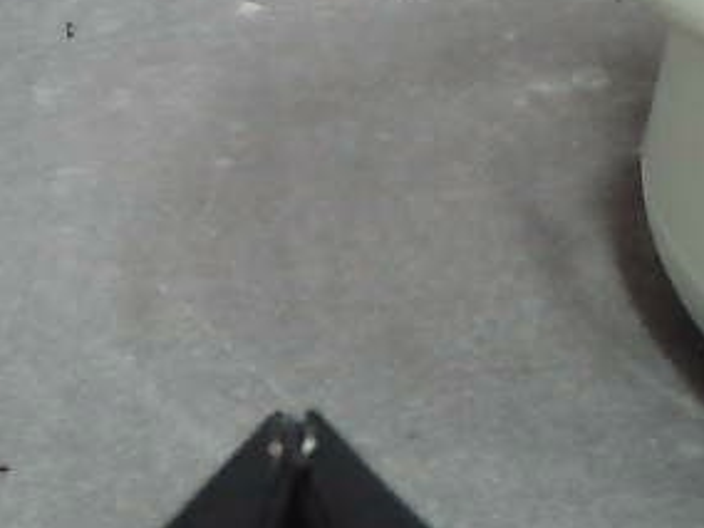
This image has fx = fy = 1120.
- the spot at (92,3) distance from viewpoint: 48.6 centimetres
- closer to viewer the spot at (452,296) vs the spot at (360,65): the spot at (452,296)
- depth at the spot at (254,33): 46.4 centimetres
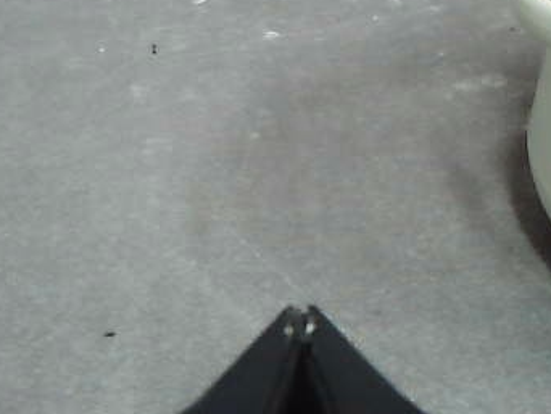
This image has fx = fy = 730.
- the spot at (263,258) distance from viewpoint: 30.8 centimetres
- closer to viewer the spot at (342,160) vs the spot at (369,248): the spot at (369,248)
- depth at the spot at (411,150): 36.9 centimetres
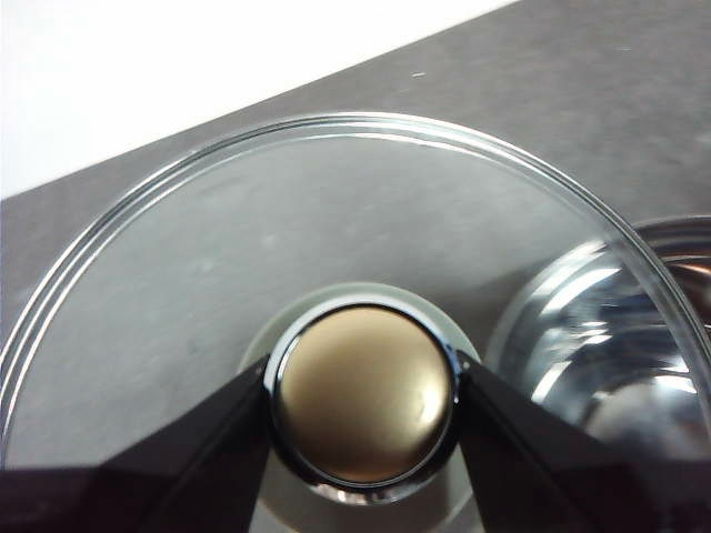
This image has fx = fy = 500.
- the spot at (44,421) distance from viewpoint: 44.3 centimetres
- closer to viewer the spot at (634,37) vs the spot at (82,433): the spot at (82,433)
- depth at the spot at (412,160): 52.4 centimetres
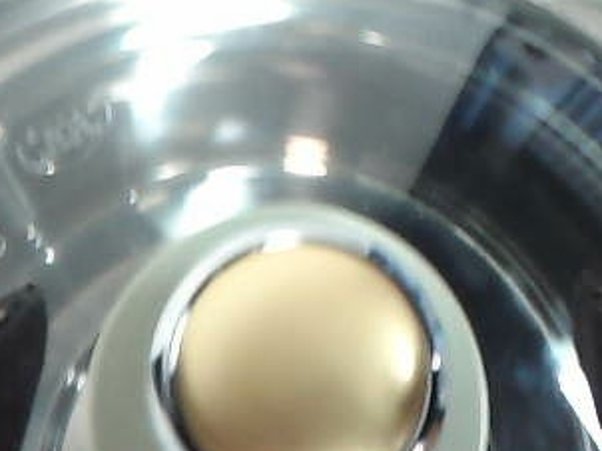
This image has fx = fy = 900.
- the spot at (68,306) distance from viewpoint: 26.7 centimetres
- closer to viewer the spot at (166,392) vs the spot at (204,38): the spot at (166,392)
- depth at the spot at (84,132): 23.6 centimetres
